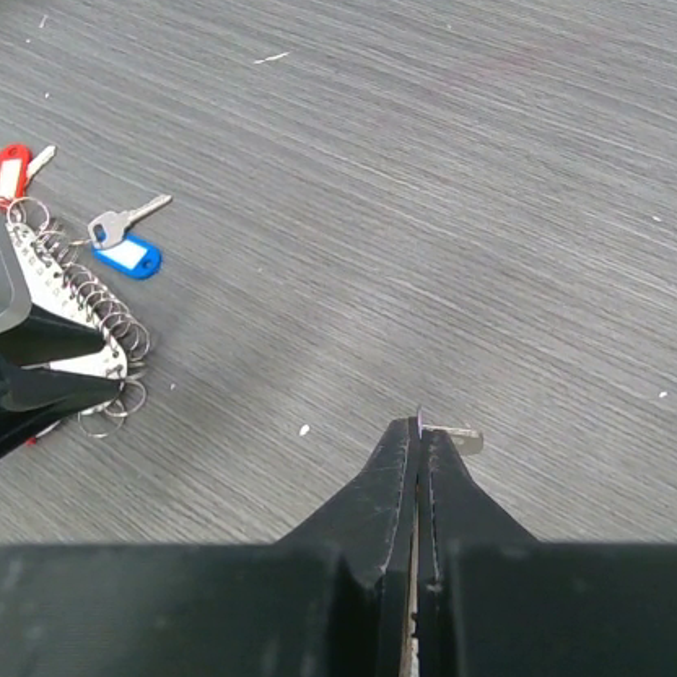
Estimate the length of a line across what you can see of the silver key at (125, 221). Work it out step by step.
True size ≈ 5.5 cm
Opposite edges: (90, 239), (172, 198)
Size in pixels = √((172 − 90)² + (239 − 198)²) = 92 px
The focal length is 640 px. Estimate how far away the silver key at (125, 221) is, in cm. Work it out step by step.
Depth = focal length × true size / size in pixels = 640 × 5.5 / 92 = 38.3 cm
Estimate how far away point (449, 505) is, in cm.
9.5
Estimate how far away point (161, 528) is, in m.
0.318
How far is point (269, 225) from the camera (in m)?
0.359
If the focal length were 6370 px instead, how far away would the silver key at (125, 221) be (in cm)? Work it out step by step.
Depth = focal length × true size / size in pixels = 6370 × 5.5 / 92 = 380.8 cm
